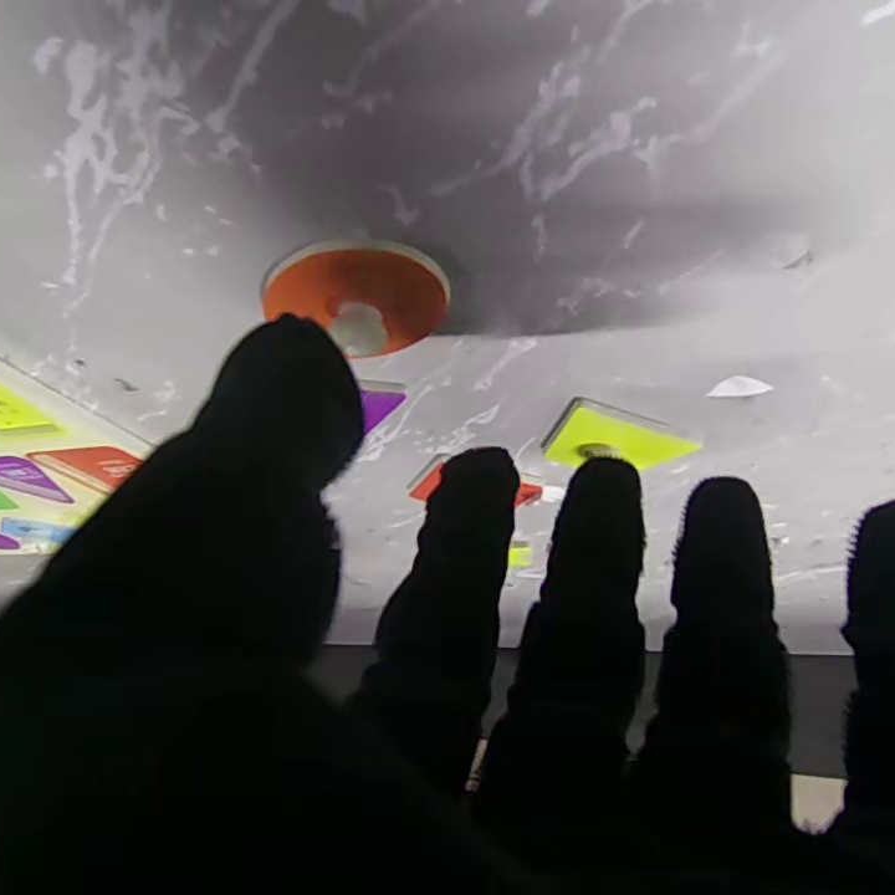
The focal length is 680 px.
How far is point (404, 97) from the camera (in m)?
0.119
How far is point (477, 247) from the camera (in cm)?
15.0
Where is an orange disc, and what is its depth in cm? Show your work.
Location: (356, 293)
Edges: (260, 299), (450, 299)
Apparent size = 450 − 260 = 190 px
Physical size ≈ 4.8 cm
Depth = focal length × physical size ÷ apparent size = 680 × 4.8 ÷ 190 = 17.2 cm
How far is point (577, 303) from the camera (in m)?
0.164
